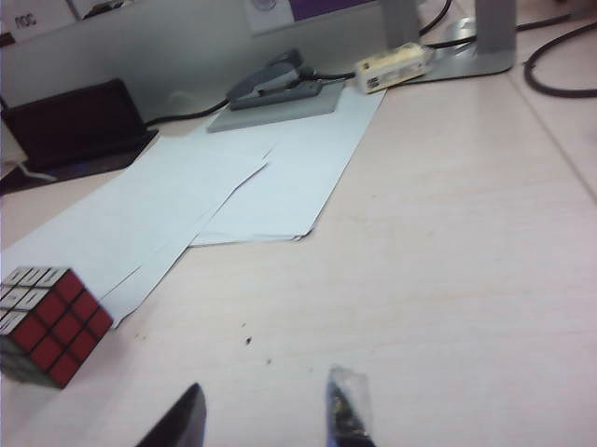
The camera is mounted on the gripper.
Say whether the arm needs to shift left or right to align with the cube @ column 47, row 323. Left for the cube @ column 47, row 323.
Looking down the gripper's axis, how far ahead of the tips is the cube @ column 47, row 323 (millimeters)? That'd be 134 mm.
